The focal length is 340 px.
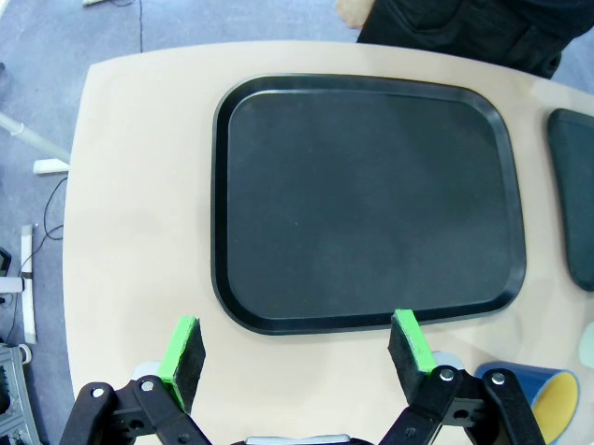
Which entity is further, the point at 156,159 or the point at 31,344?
the point at 31,344

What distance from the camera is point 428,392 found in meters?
0.086

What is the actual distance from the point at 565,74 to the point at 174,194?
224.6 centimetres

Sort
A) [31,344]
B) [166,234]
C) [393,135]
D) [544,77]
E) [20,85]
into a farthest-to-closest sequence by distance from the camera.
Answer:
[20,85]
[31,344]
[544,77]
[393,135]
[166,234]

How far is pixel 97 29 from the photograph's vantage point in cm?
133.6

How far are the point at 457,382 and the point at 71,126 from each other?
1649 mm

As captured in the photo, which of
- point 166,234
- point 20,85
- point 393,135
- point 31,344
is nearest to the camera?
point 166,234

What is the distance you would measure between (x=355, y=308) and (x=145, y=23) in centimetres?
167.7

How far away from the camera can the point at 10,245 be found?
3.765 feet

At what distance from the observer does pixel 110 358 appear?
301 mm

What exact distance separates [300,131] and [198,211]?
0.134 metres

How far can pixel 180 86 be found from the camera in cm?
35.0

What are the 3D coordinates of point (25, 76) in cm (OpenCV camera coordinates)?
(-146.8, -80.3, 128.0)

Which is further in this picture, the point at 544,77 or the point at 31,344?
the point at 31,344

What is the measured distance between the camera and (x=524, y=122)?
376 millimetres

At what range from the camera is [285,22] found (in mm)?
1370

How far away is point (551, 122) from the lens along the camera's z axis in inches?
14.50

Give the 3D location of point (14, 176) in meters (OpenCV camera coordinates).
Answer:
(-1.339, -0.227, 1.194)

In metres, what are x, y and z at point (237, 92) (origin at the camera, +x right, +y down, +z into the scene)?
(-0.064, -0.139, 0.339)

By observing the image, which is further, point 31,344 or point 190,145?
point 31,344

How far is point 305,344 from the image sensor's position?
317mm

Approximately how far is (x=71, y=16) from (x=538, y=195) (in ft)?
7.208

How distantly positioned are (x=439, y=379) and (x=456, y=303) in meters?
0.271
